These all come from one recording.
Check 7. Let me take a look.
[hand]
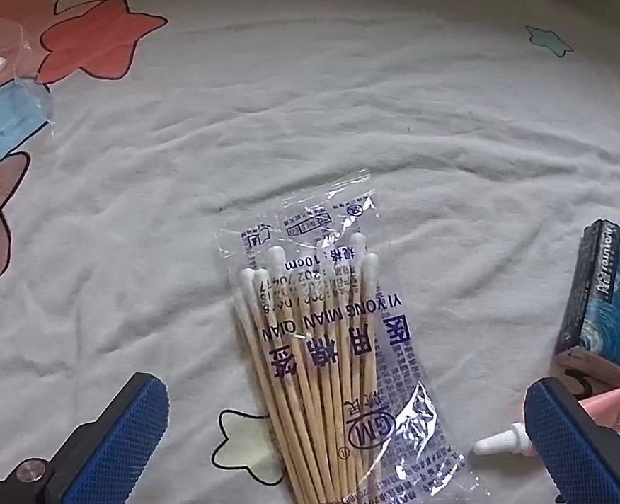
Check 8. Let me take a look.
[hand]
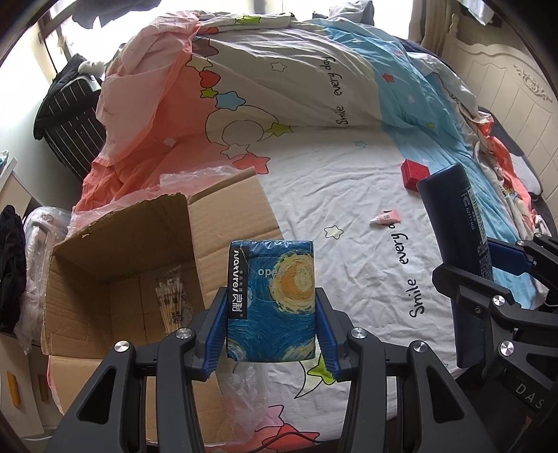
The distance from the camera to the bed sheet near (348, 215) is 37.9 cm.
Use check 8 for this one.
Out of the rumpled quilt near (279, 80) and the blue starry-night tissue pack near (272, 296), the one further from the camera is the rumpled quilt.
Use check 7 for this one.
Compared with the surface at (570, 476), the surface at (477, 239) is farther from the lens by 9.3 cm.
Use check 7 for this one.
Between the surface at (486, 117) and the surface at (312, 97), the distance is 8.7 cm.
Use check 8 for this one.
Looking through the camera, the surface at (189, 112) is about 41.5 cm away.
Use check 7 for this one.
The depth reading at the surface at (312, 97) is 19.5 cm.
